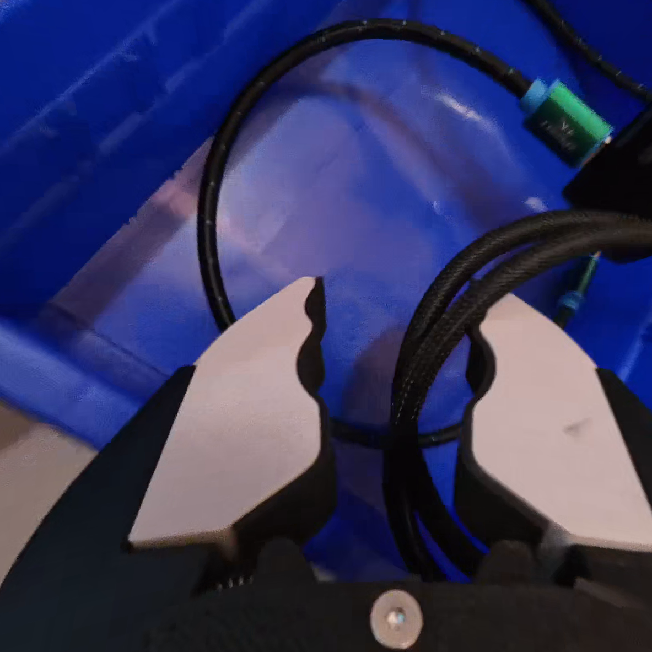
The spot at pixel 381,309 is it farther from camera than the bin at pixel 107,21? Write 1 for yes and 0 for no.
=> 1
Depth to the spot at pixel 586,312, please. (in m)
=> Approx. 0.212 m.
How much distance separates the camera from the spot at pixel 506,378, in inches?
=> Approx. 3.3 in.
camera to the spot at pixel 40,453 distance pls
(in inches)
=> Approx. 6.6 in.
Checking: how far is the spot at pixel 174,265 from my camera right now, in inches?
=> Approx. 6.9 in.
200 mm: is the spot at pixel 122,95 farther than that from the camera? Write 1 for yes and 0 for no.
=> 0
